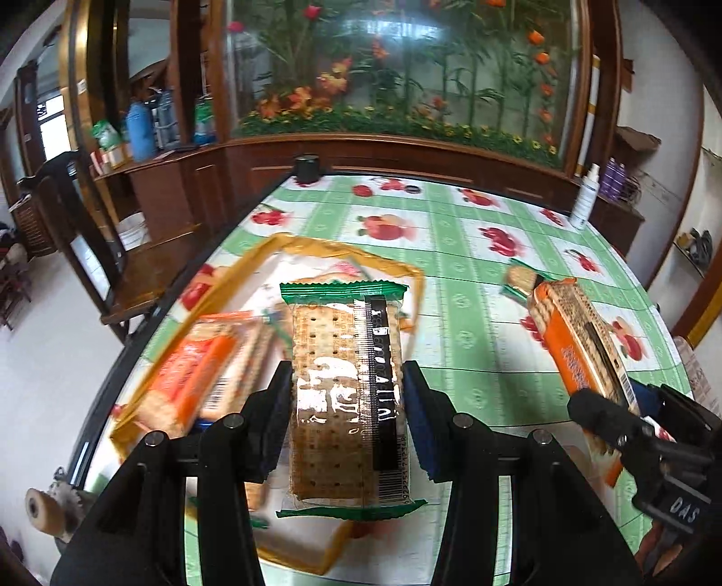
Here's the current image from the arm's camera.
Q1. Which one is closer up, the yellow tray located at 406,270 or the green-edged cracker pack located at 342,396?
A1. The green-edged cracker pack

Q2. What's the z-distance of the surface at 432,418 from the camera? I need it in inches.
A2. Roughly 3.1 in

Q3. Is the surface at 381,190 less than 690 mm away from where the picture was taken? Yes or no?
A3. Yes

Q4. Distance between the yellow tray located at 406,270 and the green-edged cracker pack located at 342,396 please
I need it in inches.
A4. Roughly 8.3 in

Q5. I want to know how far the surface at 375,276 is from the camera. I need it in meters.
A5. Roughly 0.311 m

